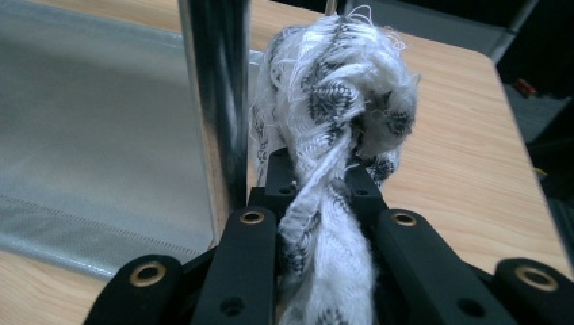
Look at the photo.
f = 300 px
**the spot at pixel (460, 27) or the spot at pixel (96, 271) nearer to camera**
The spot at pixel (96, 271) is nearer.

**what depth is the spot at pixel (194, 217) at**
I'd say 19 cm.

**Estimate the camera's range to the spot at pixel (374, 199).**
That's 8 cm.

